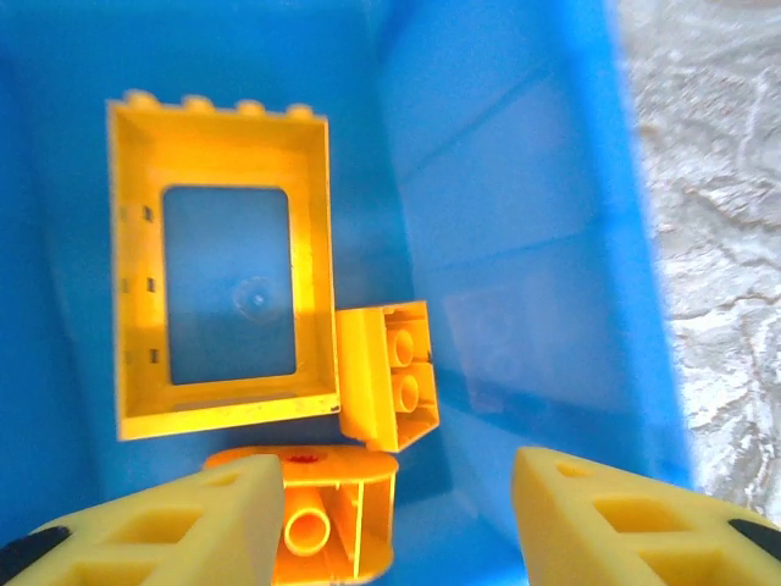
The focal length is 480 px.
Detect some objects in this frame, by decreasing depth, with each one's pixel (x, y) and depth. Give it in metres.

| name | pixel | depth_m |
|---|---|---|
| yellow toy window frame | [154, 147] | 0.157 |
| orange toy block | [387, 383] | 0.157 |
| orange toy block | [338, 518] | 0.149 |
| blue plastic bin | [482, 161] | 0.134 |

